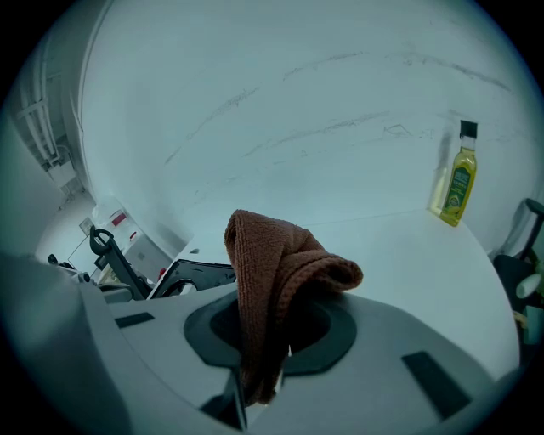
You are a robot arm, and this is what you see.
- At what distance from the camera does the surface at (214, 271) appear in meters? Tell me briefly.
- Approximately 0.198 m.
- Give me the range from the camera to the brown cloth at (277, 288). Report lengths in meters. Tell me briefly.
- 0.069 m, roughly.
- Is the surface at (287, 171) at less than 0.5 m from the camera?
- Yes
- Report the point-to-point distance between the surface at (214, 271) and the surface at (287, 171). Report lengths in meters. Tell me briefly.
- I'd say 0.232 m.
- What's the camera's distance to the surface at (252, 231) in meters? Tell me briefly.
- The camera is 0.077 m from the surface at (252, 231).
